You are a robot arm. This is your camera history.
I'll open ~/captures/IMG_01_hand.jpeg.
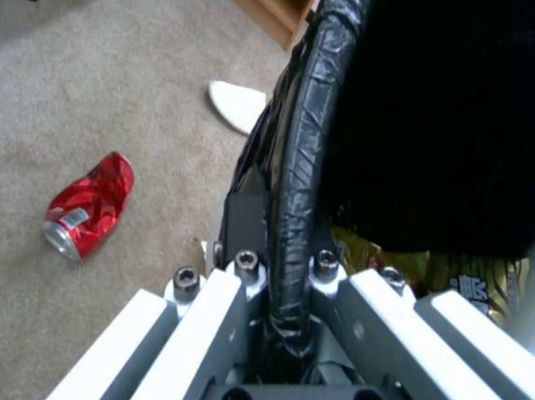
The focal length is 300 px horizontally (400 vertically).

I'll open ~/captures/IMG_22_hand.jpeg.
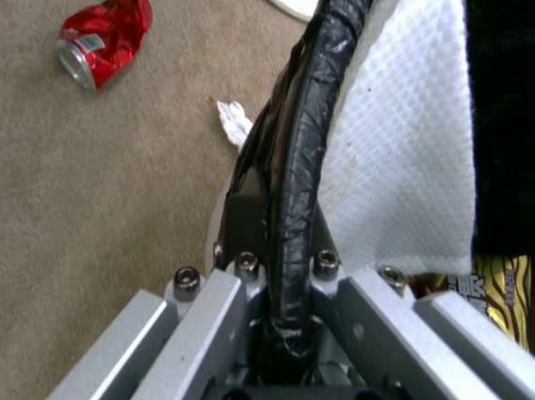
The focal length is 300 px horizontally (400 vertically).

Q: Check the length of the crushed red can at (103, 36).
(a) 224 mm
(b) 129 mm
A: b
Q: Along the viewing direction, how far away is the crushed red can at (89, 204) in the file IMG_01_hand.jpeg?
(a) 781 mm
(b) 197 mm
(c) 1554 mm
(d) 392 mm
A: d
